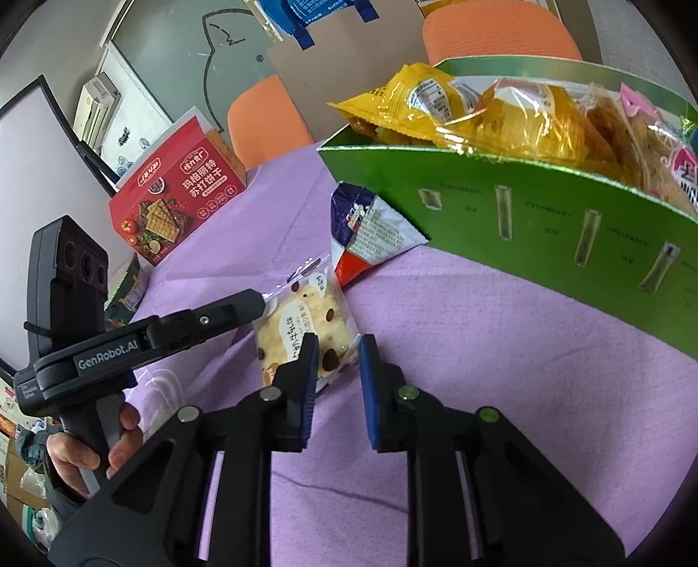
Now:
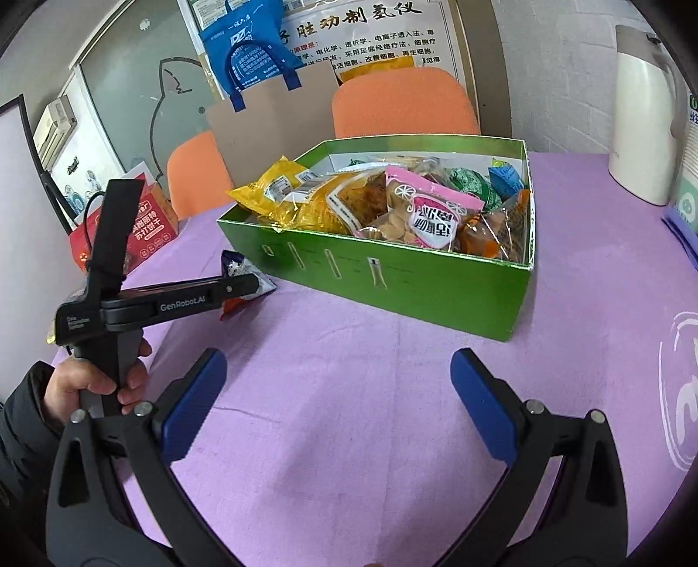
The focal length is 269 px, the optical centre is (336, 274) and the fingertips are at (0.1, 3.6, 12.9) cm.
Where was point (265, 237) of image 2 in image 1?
[445, 171]
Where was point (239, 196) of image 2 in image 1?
[355, 109]
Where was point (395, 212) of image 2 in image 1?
[657, 164]
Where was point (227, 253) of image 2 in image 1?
[346, 190]
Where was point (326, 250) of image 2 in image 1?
[593, 212]
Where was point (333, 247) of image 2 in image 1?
[609, 211]
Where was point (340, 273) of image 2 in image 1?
[589, 257]
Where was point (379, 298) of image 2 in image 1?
[625, 303]
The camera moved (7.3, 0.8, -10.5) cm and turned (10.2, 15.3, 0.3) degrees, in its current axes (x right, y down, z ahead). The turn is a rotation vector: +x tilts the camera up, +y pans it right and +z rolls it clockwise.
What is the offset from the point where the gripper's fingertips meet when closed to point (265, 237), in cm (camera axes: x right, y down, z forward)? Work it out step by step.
Match in image 1: (445, 171)
Lens distortion: noticeable, but triangulation still works here
Without the rotation = (445, 171) rotated by (-10.2, -15.3, -0.3) degrees = (364, 228)
Disparity in x = 364 - 265 = 99 px
Pixels from centre = 364 - 336 = 28 px
Depth = (focal length × move right - pixels from centre × move ahead) / disparity = (269 × 7.3 - 28 × (-10.5)) / 99 = (1963.7 - (-294)) / 99 = 2257.7 / 99 = 22.8 cm
Right of the camera ≈ -6.2 cm
Down from the camera ≈ -3.3 cm
From the fingertips = (right, down, depth) - fingertips = (-6.2, -3.3, 22.8) - (0.1, 3.6, 12.9) = (-6.3, -6.9, 9.9) cm
Would closing now pinch that exact spot? no
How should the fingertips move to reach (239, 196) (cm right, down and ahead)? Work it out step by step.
Match in image 1: (355, 109)
Lens distortion: too large to triangulate
Estimated depth ≈ 25.9 cm
Right of the camera ≈ -10.1 cm
Down from the camera ≈ -8.1 cm
From the fingertips = (right, down, depth) - fingertips = (-10.1, -8.1, 25.9) - (0.1, 3.6, 12.9) = (-10.2, -11.7, 13.0) cm
Would closing now pinch that exact spot? no
